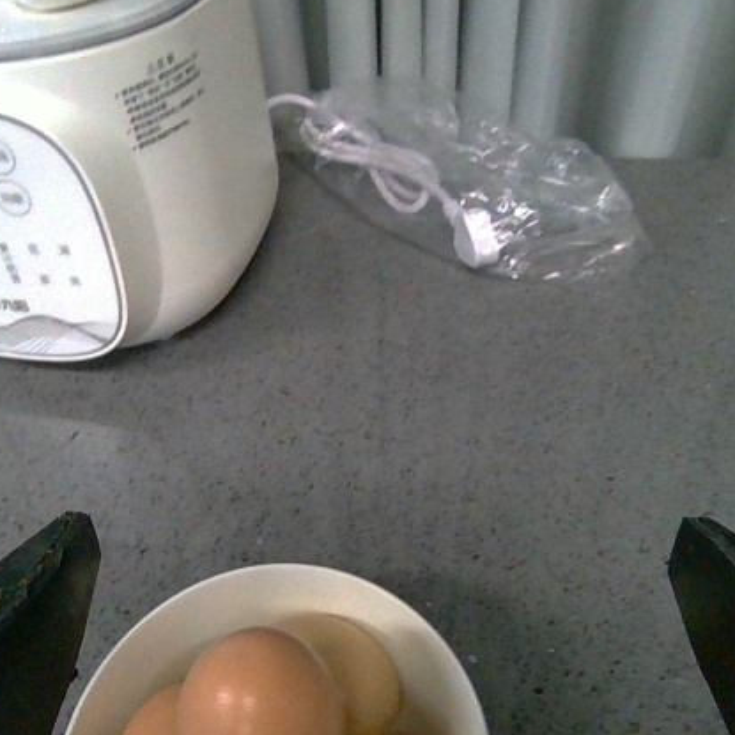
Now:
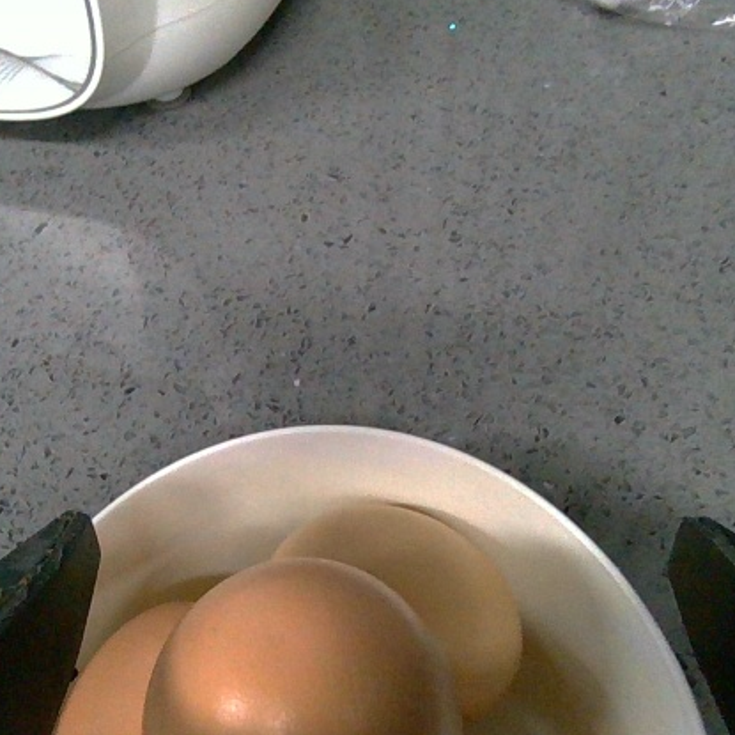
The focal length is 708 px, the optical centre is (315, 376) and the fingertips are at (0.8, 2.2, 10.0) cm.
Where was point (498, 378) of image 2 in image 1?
[396, 532]
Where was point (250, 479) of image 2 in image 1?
[226, 601]
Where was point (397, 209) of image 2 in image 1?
[328, 416]
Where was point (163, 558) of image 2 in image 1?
[170, 657]
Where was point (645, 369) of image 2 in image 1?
[494, 522]
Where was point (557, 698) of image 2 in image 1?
[425, 733]
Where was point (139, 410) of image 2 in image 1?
[149, 564]
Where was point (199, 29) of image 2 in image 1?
[189, 297]
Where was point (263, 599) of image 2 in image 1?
[234, 647]
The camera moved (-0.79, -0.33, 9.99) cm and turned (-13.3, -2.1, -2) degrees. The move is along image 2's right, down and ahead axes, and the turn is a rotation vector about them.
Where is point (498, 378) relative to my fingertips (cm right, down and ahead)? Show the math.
In image 1: (396, 532)
Lens distortion: small
Without the rotation = (396, 532) rotated by (13.3, 2.1, 2) degrees = (418, 369)
Disparity in x = 418 - 498 = -80 px
Pixels from centre = 418 - 315 = 103 px
Depth = (focal length * move right - pixels from centre * move ahead) / disparity = (708 * (-0.79) - 103 * 9.99) / (-80) = (-559.32 - 1028.97) / (-80) = -1588.29 / (-80) = 19.9 cm
Right of the camera = (x - centre x) * depth / focal length = (498 - 315) * 19.9 / 708 = 5.1 cm
Down from the camera = (y - centre y) * depth / focal length = (378 - 376) * 19.9 / 708 = 0.1 cm
From the fingertips = (right, down, depth) - fingertips = (5.1, 0.1, 19.9) - (0.8, 2.2, 10.0) = (4.3, -2.1, 9.9) cm
Between the fingers? no
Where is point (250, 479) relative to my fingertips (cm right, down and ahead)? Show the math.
In image 1: (226, 601)
Lens distortion: small
Without the rotation = (226, 601) rotated by (13.3, 2.1, 2) degrees = (251, 427)
Disparity in y = 427 - 479 = -52 px
Pixels from centre = 427 - 376 = 51 px
Depth = (focal length * move down - pixels from centre * move ahead) / disparity = (708 * (-0.33) - 51 * 9.99) / (-52) = (-233.64 - 509.49) / (-52) = -743.13 / (-52) = 14.3 cm
Right of the camera = (x - centre x) * depth / focal length = (250 - 315) * 14.3 / 708 = -1.3 cm
Down from the camera = (y - centre y) * depth / focal length = (479 - 376) * 14.3 / 708 = 2.1 cm
From the fingertips = (right, down, depth) - fingertips = (-1.3, 2.1, 14.3) - (0.8, 2.2, 10.0) = (-2.1, -0.1, 4.3) cm
Between the fingers? no
